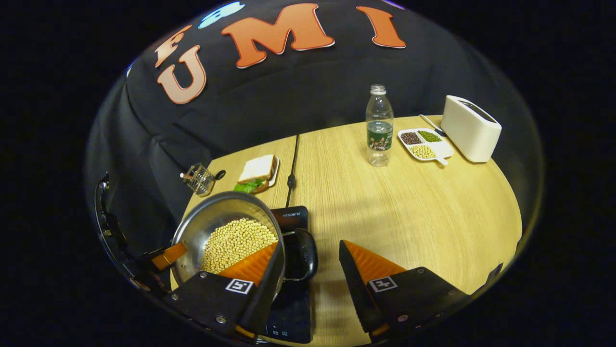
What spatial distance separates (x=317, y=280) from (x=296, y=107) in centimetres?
54.1

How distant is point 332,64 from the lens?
0.352 meters

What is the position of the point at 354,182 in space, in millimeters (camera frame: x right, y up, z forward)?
(86, -12, 283)

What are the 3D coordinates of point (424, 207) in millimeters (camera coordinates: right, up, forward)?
(203, -60, 210)

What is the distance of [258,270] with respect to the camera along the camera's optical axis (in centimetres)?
8.8

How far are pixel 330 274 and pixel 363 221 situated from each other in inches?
4.27

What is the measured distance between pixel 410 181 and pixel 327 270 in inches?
9.19

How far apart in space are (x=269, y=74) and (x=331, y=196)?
0.456 m

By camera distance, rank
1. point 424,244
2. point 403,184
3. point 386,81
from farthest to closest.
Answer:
point 386,81 → point 403,184 → point 424,244

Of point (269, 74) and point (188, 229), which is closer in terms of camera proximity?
point (188, 229)

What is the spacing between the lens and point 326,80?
39.8 cm

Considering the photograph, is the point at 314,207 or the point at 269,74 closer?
the point at 314,207

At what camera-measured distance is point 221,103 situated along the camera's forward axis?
0.448m

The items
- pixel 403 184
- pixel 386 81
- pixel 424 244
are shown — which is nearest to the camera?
pixel 424 244

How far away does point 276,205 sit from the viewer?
0.289 metres

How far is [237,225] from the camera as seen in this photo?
21.4 centimetres

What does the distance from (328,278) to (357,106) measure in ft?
1.800

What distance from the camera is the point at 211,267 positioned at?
168 mm

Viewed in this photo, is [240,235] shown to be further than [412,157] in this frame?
No

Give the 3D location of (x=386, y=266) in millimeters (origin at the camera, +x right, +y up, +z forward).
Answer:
(56, -73, 83)

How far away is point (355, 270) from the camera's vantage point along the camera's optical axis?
90 mm

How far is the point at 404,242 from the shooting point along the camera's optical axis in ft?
0.607

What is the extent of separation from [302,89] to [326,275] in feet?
1.806
